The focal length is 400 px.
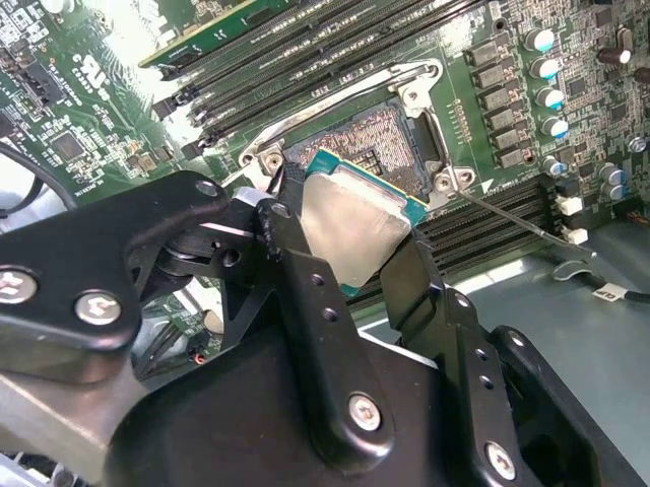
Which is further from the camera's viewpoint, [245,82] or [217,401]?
[245,82]

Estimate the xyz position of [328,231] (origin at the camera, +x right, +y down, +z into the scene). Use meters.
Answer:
(0.002, -0.004, 0.144)

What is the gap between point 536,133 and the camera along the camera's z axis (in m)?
0.194

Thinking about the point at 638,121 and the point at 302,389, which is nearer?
the point at 302,389

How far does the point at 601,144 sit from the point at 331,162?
151 millimetres

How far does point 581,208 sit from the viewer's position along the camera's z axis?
19.5cm

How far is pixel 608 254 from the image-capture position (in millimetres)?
208

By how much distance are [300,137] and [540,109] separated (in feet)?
0.373

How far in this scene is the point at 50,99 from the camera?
179 millimetres

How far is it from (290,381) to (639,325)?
179 mm

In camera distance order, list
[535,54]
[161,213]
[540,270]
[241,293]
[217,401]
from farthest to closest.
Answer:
[540,270]
[535,54]
[241,293]
[161,213]
[217,401]

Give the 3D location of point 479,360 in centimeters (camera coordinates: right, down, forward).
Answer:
(3.6, 2.7, 9.1)

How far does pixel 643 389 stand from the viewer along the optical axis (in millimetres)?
154

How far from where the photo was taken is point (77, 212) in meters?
0.074

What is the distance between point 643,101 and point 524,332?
4.80 inches

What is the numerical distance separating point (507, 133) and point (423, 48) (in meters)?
0.056

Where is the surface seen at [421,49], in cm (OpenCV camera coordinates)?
(4.3, -8.3, 17.3)

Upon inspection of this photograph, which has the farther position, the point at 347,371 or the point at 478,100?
the point at 478,100

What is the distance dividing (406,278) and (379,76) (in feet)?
0.311

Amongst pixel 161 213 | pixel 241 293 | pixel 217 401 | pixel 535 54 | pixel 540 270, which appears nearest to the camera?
pixel 217 401

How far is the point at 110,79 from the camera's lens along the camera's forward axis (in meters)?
0.176

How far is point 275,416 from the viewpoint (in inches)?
2.45

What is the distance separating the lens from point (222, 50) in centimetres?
16.7
